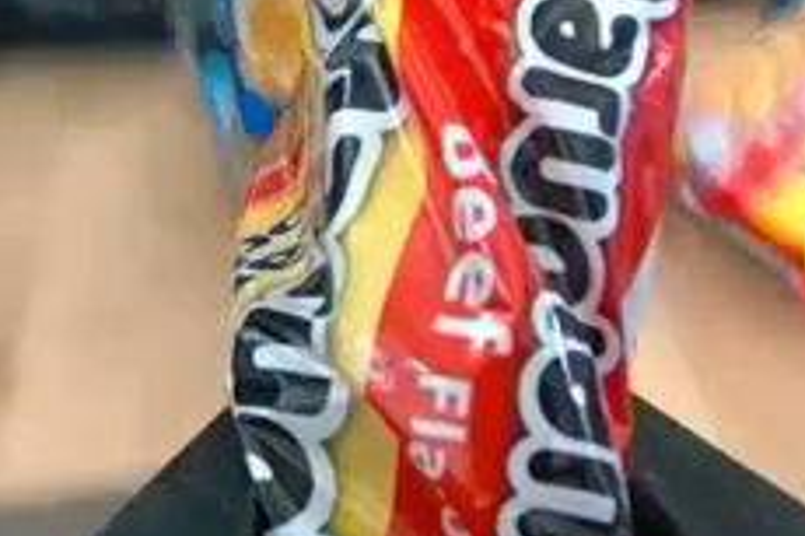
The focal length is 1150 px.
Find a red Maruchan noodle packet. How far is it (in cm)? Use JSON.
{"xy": [463, 183], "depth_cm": 8.3}
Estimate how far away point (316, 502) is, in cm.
8.0
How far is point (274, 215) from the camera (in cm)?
9.7
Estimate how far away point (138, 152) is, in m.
0.484
